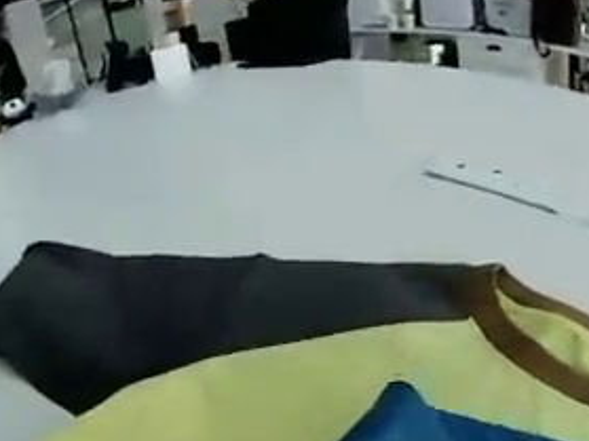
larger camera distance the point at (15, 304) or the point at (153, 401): The point at (15, 304)
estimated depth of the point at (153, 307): 24.4 cm
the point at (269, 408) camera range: 16.0 cm
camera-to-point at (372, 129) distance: 50.7 cm
